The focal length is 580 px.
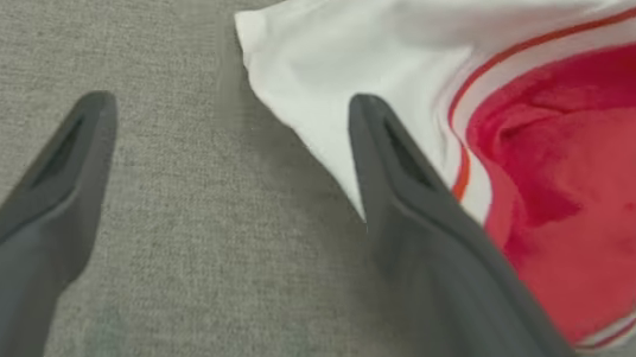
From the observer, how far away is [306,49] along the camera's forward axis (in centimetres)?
18.9

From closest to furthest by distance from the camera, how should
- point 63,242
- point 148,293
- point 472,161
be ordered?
point 63,242 < point 148,293 < point 472,161

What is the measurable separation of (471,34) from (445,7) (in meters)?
0.013

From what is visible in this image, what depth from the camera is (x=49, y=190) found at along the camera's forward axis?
76 millimetres

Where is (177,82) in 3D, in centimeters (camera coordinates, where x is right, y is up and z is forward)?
(-4.8, 3.4, 19.6)

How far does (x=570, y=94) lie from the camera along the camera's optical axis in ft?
0.678

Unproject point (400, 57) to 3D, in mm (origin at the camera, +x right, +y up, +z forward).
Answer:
(28, 40, 192)

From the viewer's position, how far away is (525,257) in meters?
0.168

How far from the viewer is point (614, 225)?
170 millimetres

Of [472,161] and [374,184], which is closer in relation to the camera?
[374,184]

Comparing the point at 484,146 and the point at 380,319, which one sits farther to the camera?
the point at 484,146

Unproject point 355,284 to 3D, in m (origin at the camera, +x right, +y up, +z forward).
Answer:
(0.011, -0.029, 0.175)

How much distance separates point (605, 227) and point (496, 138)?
4.3cm

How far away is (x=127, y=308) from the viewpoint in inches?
5.86

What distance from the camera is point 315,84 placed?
186 mm

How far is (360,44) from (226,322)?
0.315 ft

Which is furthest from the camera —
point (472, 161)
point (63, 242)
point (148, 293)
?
point (472, 161)

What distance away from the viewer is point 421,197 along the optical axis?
0.084 meters

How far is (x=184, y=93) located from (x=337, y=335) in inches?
3.58

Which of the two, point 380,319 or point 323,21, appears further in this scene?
point 323,21

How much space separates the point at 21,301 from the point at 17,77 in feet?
0.436

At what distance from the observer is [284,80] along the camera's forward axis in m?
0.188

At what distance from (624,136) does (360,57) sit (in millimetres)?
82
